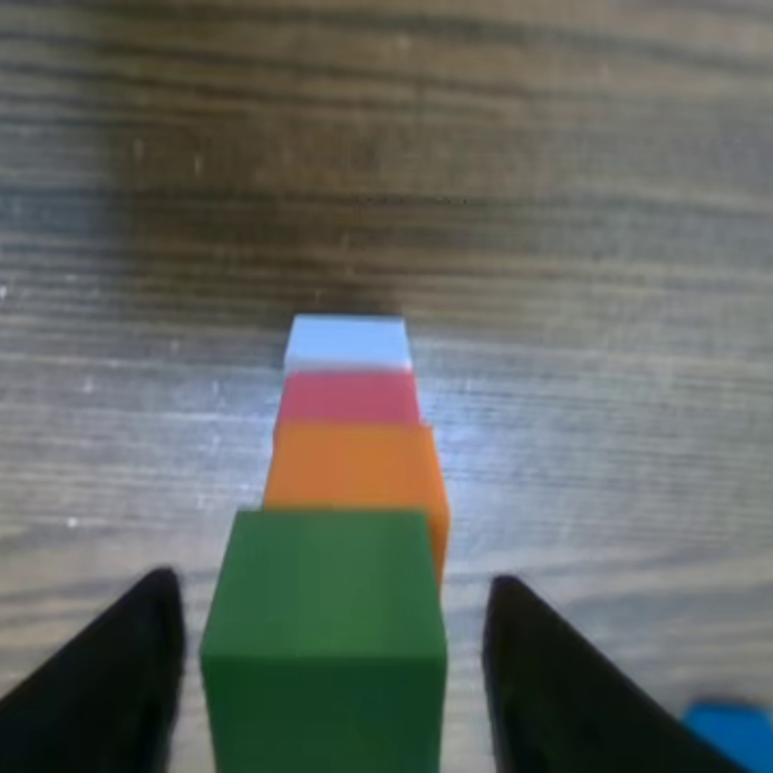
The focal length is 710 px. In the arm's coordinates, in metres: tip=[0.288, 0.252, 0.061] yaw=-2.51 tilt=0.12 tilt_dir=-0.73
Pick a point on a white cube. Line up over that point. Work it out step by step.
White cube: pixel (348, 340)
Where the gripper would land: (331, 609)
Offset right in the picture ≈ 0.001 m
Offset up in the picture ≈ 0.019 m
Picture right, in the arm's axes = (cos(yaw), sin(yaw)) = (cos(-2.51), sin(-2.51)) = (-0.807, -0.590)
Picture up, in the arm's axes = (-sin(yaw), cos(yaw)) = (0.590, -0.807)
Move = offset right * picture right + offset up * picture up = 0.001 * (-0.807, -0.590) + 0.019 * (0.590, -0.807) = (0.010, -0.016) m
New position = tip + move = (0.288, 0.252) + (0.010, -0.016) = (0.298, 0.236) m
Length of the move = sqrt(0.010^2 + (-0.016)^2) = 0.019 m
Lined up already (within 0.02 m)? 0.019 < 0.02, so yes
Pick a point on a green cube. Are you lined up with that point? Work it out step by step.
Green cube: pixel (323, 630)
Where the gripper would land: (331, 609)
Offset right in the picture ≈ -0.001 m
Offset up in the picture ≈ 0.012 m, ignoring height (the point only appears below the landing spot because of the viewpoint)
Picture right, in the arm's axes = (cos(yaw), sin(yaw)) = (cos(-2.51), sin(-2.51)) = (-0.807, -0.590)
Picture up, in the arm's axes = (-sin(yaw), cos(yaw)) = (0.590, -0.807)
Move = offset right * picture right + offset up * picture up = -0.001 * (-0.807, -0.590) + 0.012 * (0.590, -0.807) = (0.008, -0.009) m
New position = tip + move = (0.288, 0.252) + (0.008, -0.009) = (0.296, 0.243) m
Length of the move = sqrt(0.008^2 + (-0.009)^2) = 0.012 m
Lined up (within 0.02 m)? 0.012 < 0.02, so yes
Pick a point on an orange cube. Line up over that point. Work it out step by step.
Orange cube: pixel (366, 467)
Where the gripper would land: (331, 609)
Offset right in the picture ≈ 0.004 m
Offset up in the picture ≈ 0.014 m
Picture right, in the arm's axes = (cos(yaw), sin(yaw)) = (cos(-2.51), sin(-2.51)) = (-0.807, -0.590)
Picture up, in the arm's axes = (-sin(yaw), cos(yaw)) = (0.590, -0.807)
Move = offset right * picture right + offset up * picture up = 0.004 * (-0.807, -0.590) + 0.014 * (0.590, -0.807) = (0.005, -0.014) m
New position = tip + move = (0.288, 0.252) + (0.005, -0.014) = (0.293, 0.238) m
Length of the move = sqrt(0.005^2 + (-0.014)^2) = 0.015 m
Lined up already (within 0.02 m)? 0.015 < 0.02, so yes
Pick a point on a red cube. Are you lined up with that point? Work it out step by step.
Red cube: pixel (351, 396)
Where the gripper would land: (331, 609)
Offset right in the picture ≈ 0.001 m
Offset up in the picture ≈ 0.017 m
Picture right, in the arm's axes = (cos(yaw), sin(yaw)) = (cos(-2.51), sin(-2.51)) = (-0.807, -0.590)
Picture up, in the arm's axes = (-sin(yaw), cos(yaw)) = (0.590, -0.807)
Move = offset right * picture right + offset up * picture up = 0.001 * (-0.807, -0.590) + 0.017 * (0.590, -0.807) = (0.009, -0.014) m
New position = tip + move = (0.288, 0.252) + (0.009, -0.014) = (0.297, 0.238) m
Length of the move = sqrt(0.009^2 + (-0.014)^2) = 0.017 m
Lined up (within 0.02 m)? 0.017 < 0.02, so yes
